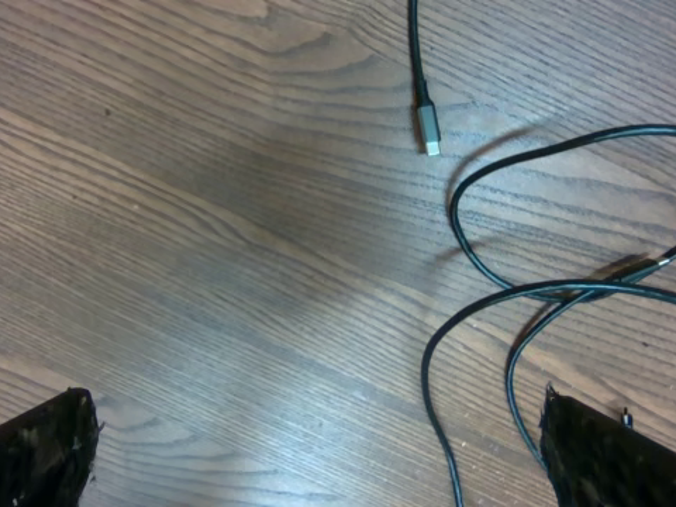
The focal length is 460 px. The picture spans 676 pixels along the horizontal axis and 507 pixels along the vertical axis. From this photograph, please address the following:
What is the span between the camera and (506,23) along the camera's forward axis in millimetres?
261

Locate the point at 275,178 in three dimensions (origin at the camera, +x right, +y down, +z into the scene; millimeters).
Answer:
(-39, -47, 285)

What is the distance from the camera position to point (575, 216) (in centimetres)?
28.2

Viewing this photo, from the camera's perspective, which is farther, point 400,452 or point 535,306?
point 400,452

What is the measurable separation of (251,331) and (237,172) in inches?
4.17

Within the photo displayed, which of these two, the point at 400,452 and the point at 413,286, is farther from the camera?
the point at 400,452

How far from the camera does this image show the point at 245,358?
0.312m

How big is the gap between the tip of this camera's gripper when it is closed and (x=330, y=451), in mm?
252

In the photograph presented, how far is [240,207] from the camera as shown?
0.290 metres

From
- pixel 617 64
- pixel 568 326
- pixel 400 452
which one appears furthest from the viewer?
pixel 400 452

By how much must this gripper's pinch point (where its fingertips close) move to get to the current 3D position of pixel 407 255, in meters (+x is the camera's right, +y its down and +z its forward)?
(0.048, -0.033, 0.197)

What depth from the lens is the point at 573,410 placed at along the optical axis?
86 mm

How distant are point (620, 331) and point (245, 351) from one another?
0.804 feet

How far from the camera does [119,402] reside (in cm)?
32.3

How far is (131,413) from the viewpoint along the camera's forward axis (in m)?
0.325

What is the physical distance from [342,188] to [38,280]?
0.218 metres

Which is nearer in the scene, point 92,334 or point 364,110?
point 364,110

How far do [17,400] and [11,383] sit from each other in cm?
1.4

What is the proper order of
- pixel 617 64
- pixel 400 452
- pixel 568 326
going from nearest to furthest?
pixel 617 64
pixel 568 326
pixel 400 452

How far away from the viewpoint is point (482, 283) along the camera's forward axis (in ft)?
0.963

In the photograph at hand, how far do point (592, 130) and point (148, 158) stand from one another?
0.270 m

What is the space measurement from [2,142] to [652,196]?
40.8 centimetres

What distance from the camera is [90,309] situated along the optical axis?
1.014ft

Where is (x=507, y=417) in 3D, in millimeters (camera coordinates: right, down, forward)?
(115, 112, 313)

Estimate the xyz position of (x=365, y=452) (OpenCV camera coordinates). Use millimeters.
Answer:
(19, 141, 323)

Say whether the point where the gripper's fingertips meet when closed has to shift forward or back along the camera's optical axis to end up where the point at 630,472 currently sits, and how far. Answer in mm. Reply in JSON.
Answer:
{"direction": "back", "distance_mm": 25}

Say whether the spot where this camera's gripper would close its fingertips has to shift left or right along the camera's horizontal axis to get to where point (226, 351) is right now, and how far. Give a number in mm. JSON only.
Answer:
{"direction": "left", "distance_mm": 73}
